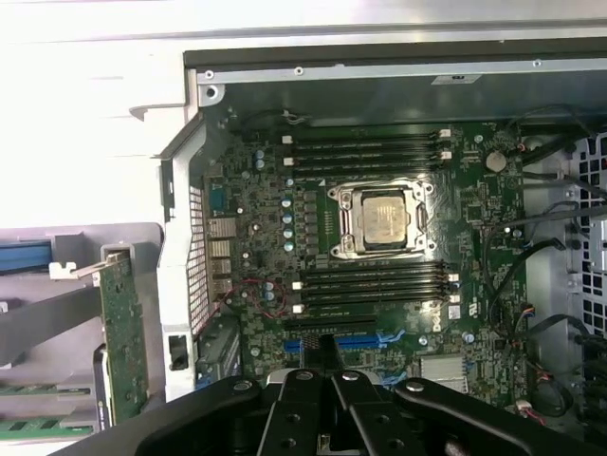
Q1. Let me check the distance from the green mobo @ (x=474, y=219) to the square silver CPU @ (x=383, y=218). Measure in centimetres.
A1. 9.2

Q2. Estimate how far from the lens the green mobo @ (x=474, y=219) is. Measure in centimetres.
A2. 36.3

Q3. hey which is further back, pixel (x=202, y=286) or the square silver CPU @ (x=383, y=218)
A3. square silver CPU @ (x=383, y=218)

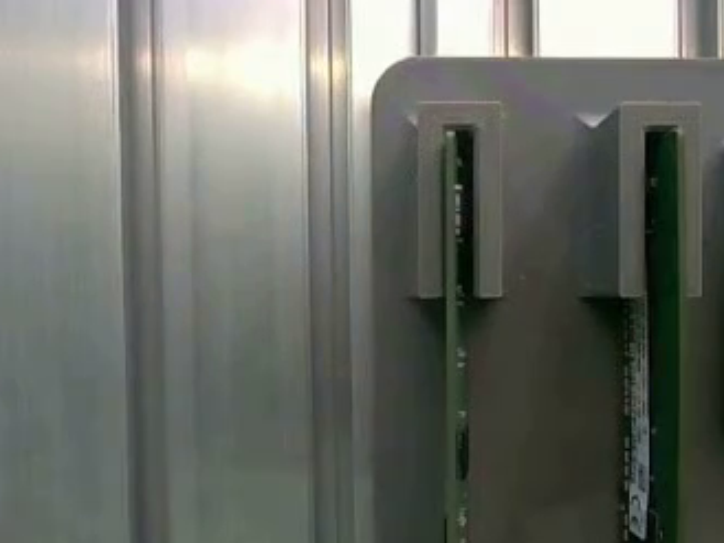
Q4. Let me check the distance from the grey holder plate @ (x=553, y=438) to the ribbed metal table @ (x=49, y=330). Measure in centimetres.
A4. 10.8

Q5. Estimate how far from the lens the ribbed metal table @ (x=49, y=330) is. Measure in centimetres.
A5. 18.7

